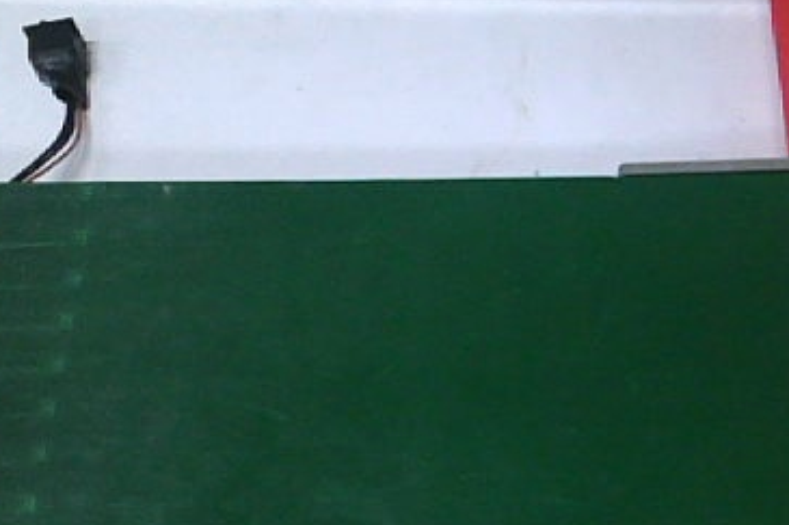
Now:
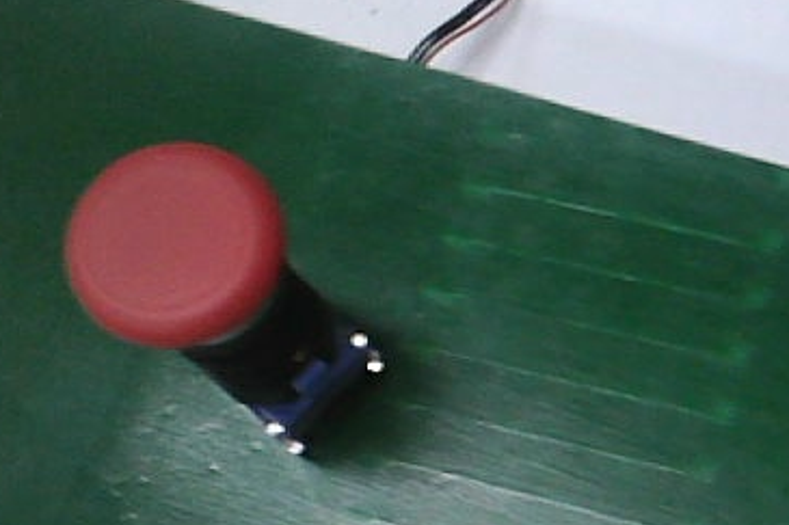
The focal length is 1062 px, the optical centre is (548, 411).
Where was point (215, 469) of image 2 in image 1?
out of view
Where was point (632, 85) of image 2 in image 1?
hidden
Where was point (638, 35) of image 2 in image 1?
[192, 148]
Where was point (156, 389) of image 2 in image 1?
out of view
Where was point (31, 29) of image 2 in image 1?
out of view
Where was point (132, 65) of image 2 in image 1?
out of view
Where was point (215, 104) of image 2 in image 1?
out of view
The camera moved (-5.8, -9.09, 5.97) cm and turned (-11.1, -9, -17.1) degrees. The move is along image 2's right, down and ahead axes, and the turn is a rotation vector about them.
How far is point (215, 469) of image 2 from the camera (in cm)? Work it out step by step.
Same point in image 1: out of view, so can't triangulate
Depth by eye ~ 25.0 cm
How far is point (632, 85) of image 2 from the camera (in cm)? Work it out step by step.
Same point in image 1: hidden, so can't triangulate
Depth by eye ~ 35.1 cm
